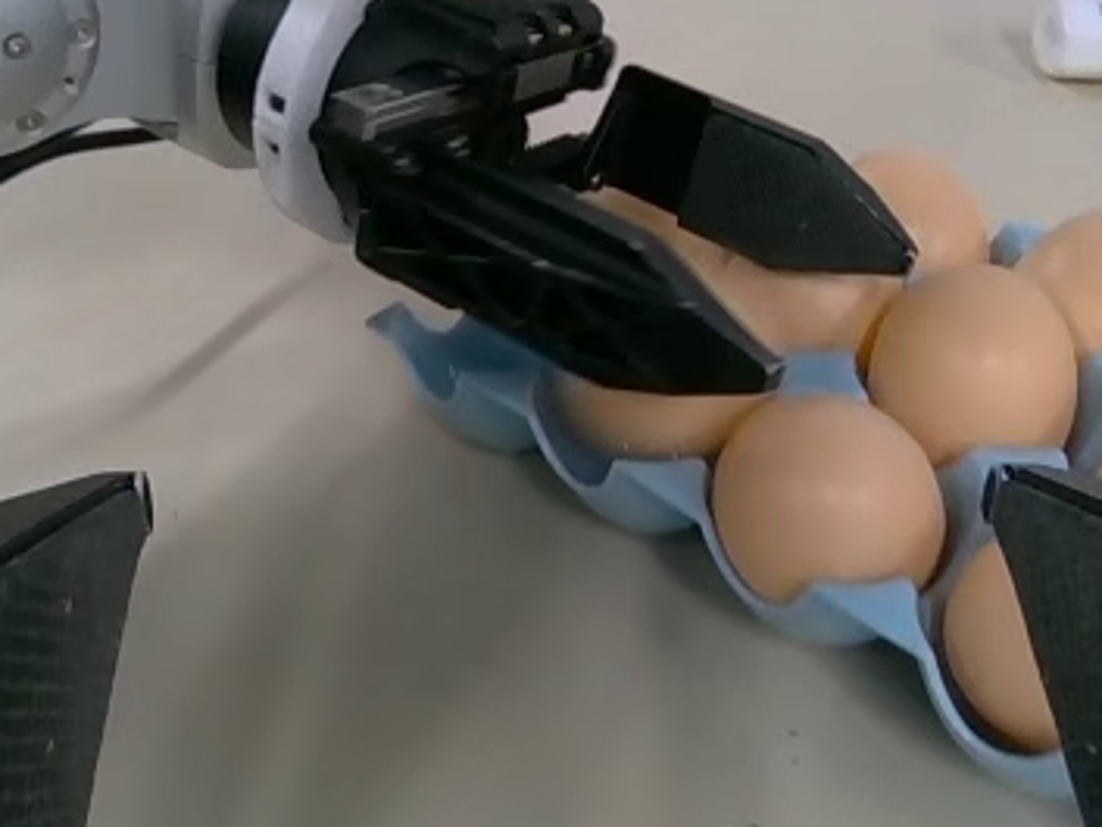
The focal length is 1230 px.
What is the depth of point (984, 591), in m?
0.202
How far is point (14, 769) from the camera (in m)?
0.074
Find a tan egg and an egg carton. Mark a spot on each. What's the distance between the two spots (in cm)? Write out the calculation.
Tan egg: pixel (822, 494), depth ≈ 22.0 cm
Egg carton: pixel (482, 382), depth ≈ 27.3 cm
Offset in the image plane ≈ 6.6 cm
Depth offset = 27.3 − 22.0 = 5.3 cm
Straight-line distance = √(offset in the image plane² + depth offset²) = √(6.6² + 5.3²) = 8.5 cm
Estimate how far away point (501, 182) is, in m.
0.217
